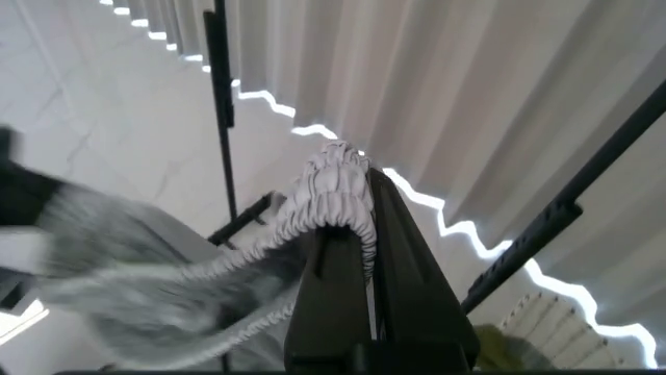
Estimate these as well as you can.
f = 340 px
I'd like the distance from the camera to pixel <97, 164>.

1.33 metres

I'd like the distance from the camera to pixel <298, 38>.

1.37 metres

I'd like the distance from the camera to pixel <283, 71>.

1.56 metres

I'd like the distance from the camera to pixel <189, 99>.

1.66 metres

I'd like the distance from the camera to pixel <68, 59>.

1.74 metres

